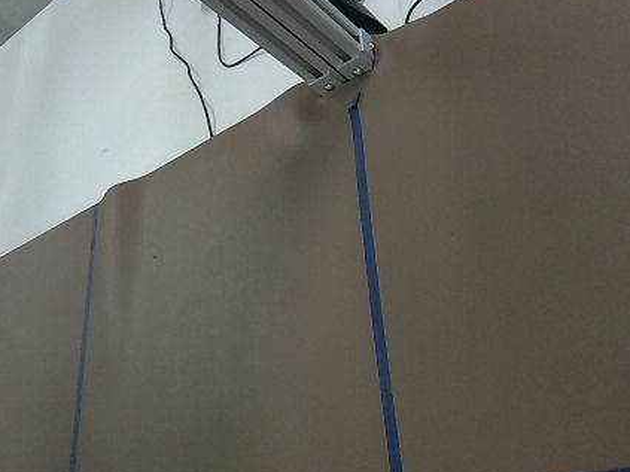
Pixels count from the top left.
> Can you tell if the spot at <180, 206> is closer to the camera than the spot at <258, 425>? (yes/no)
no
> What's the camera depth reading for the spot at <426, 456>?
18.8 in
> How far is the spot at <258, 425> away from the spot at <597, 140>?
13.8 in
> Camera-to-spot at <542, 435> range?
17.1 in
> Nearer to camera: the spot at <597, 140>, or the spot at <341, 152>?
the spot at <597, 140>
